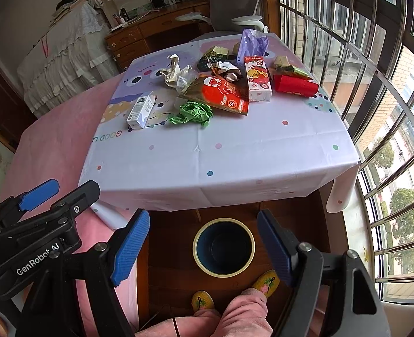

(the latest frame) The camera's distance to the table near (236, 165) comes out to 0.329 meters.
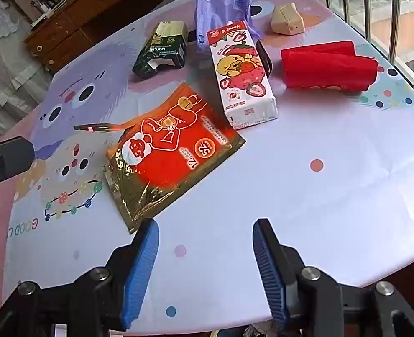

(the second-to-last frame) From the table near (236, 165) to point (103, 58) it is 1.878 meters.
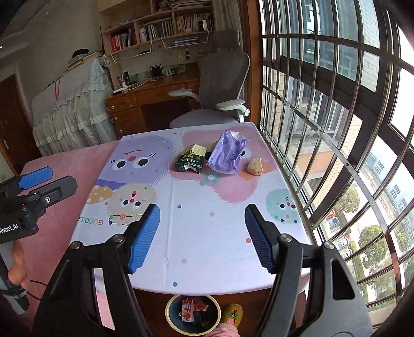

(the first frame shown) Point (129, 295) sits 0.526 meters from the camera.
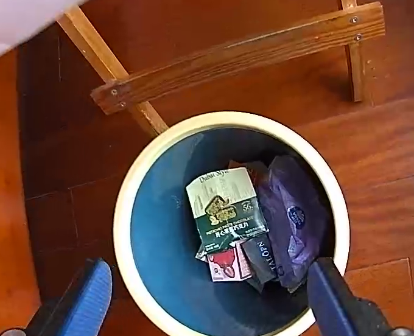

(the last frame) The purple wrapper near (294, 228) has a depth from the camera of 0.444 meters.
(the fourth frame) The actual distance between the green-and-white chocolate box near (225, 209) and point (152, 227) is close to 0.104 meters.
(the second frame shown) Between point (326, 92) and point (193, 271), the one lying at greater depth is point (326, 92).
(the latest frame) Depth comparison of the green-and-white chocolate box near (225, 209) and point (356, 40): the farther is the green-and-white chocolate box near (225, 209).
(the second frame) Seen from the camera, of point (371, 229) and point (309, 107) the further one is point (309, 107).
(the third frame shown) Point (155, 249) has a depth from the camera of 0.337 meters.
